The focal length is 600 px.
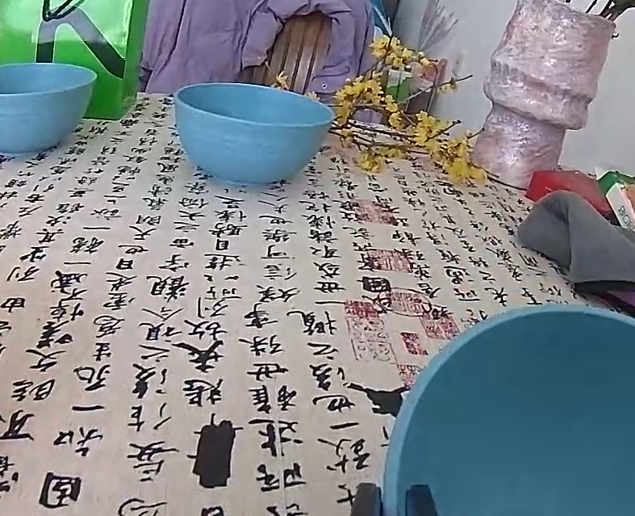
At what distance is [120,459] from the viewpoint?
0.800 ft

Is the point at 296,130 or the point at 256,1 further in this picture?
the point at 256,1

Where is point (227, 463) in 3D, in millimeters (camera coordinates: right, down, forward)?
(-41, 89, 254)

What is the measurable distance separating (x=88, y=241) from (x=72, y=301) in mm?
77

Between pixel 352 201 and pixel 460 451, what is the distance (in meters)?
0.385

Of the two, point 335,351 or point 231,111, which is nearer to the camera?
point 335,351

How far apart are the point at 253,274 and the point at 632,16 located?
1044mm

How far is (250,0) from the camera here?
1230 mm

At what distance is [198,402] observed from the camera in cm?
28.5

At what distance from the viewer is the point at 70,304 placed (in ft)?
1.112

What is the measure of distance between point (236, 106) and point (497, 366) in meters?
0.467

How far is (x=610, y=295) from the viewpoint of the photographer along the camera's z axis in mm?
471

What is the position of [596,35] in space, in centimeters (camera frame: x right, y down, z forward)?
(30.8, -26.7, 60.9)

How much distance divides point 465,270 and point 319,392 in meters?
0.208

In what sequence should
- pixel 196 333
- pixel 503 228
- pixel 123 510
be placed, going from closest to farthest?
pixel 123 510 < pixel 196 333 < pixel 503 228

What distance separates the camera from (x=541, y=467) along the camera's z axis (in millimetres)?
195

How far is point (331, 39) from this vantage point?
4.034ft

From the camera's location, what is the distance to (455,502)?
182 millimetres

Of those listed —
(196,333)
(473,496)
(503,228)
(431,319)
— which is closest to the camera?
(473,496)

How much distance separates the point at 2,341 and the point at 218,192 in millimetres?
253

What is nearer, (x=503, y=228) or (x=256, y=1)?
(x=503, y=228)

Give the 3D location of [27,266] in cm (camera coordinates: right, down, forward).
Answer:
(-19.2, -0.1, 36.7)

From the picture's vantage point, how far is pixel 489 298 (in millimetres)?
435
